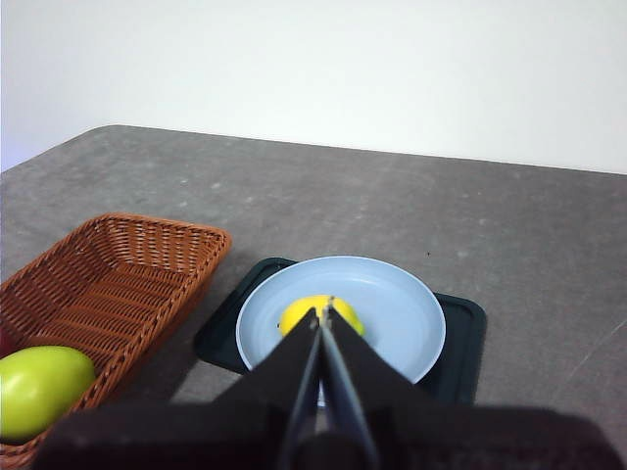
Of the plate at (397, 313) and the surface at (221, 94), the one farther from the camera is the surface at (221, 94).
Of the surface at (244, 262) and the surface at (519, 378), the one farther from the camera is the surface at (244, 262).
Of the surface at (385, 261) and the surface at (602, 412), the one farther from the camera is the surface at (385, 261).
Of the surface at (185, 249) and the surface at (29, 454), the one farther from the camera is the surface at (185, 249).
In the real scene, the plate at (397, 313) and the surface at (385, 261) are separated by 0.104 metres, point to point.
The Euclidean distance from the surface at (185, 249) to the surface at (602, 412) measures 0.443 metres.
